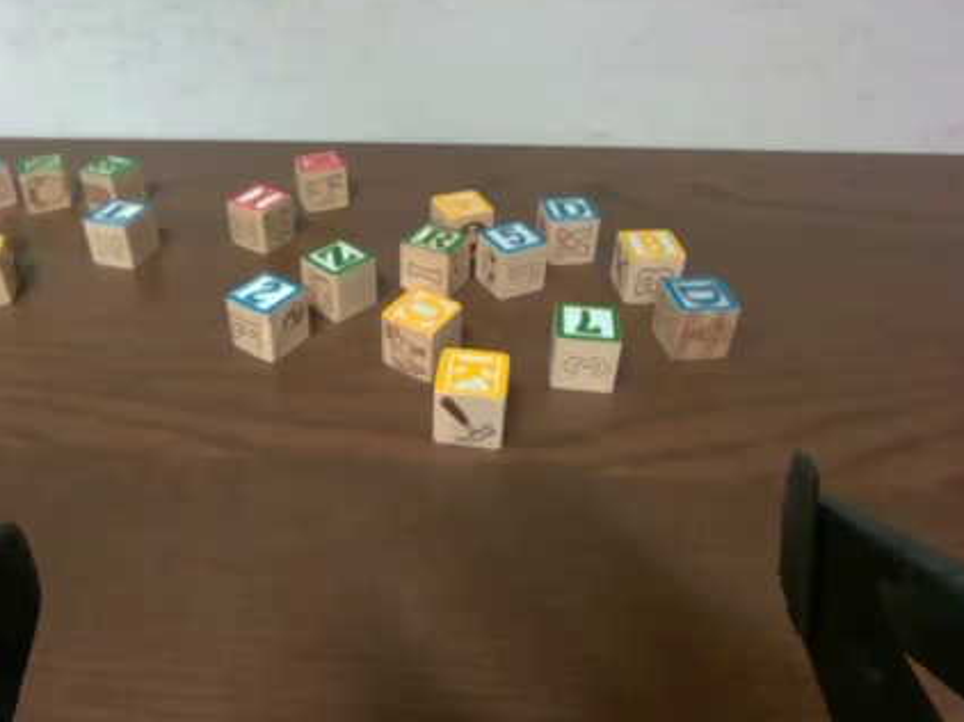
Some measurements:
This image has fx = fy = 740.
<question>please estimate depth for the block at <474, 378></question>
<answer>317 mm</answer>
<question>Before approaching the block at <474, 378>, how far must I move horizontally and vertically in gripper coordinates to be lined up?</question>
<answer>right: 33 mm, down: 88 mm</answer>
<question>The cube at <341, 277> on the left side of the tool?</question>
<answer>yes</answer>
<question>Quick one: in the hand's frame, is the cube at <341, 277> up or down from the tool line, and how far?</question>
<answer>down: 75 mm</answer>
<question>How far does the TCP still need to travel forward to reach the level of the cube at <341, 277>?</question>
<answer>286 mm</answer>
